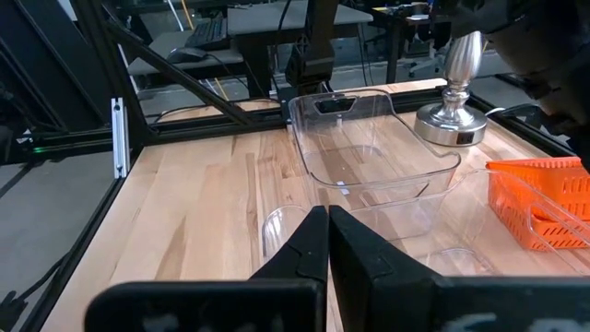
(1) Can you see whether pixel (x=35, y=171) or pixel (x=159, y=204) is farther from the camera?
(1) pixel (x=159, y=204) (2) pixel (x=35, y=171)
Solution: (2)
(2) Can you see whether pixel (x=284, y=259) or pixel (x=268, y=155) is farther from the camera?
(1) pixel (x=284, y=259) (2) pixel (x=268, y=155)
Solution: (2)
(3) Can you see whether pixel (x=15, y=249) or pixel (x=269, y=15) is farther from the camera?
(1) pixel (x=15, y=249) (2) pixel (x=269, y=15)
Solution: (1)
